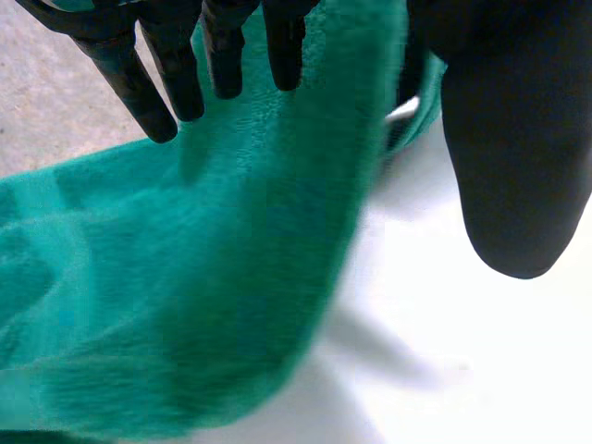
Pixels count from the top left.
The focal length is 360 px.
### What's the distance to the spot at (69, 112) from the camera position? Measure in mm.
593

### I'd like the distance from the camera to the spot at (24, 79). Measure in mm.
553

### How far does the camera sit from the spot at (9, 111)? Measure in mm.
551

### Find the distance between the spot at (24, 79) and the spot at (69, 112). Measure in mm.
71

